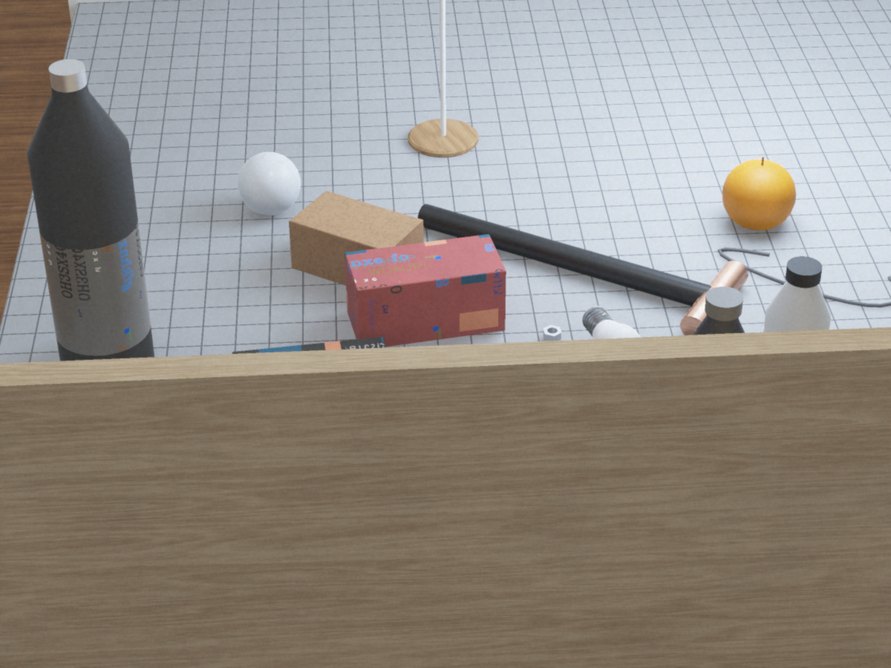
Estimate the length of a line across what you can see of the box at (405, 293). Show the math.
True size ≈ 15.2 cm
Edge pixels: (347, 301), (505, 281)
Apparent size = √((505 − 347)² + (301 − 281)²) = 159 px
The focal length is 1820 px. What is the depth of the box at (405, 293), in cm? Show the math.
Depth = focal length × true size ÷ apparent size = 1820 × 15.2 ÷ 159 = 174.0 cm
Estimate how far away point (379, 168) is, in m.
2.02
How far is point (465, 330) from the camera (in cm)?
175.2
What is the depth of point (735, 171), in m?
1.89
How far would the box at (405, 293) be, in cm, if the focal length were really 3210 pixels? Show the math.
Depth = focal length × true size ÷ apparent size = 3210 × 15.2 ÷ 159 = 306.9 cm
